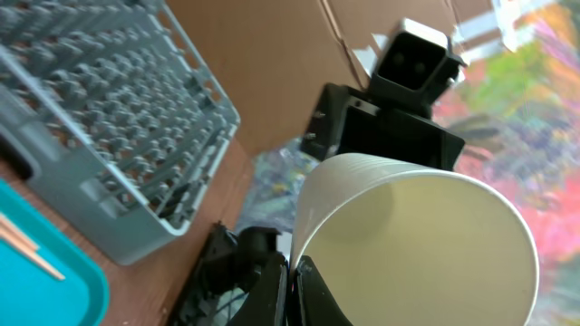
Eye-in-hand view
The range from the camera to the point at <538, 203> is 994mm.
Of the point at <375, 253> and the point at <175, 161>, nearest the camera position is the point at <375, 253>.
The actual distance between the point at <375, 253> and the point at <109, 130> is close to 458mm.
Out of the point at <492, 282> and the point at <205, 81>, closest to the camera is the point at <492, 282>.
The point at <109, 130> has a depth from the camera of 456mm.
The segment joining the point at <538, 203> and the point at <492, 282> has a length of 1173mm.
Relative to the camera, the point at <503, 139> sits at a depth of 920mm.
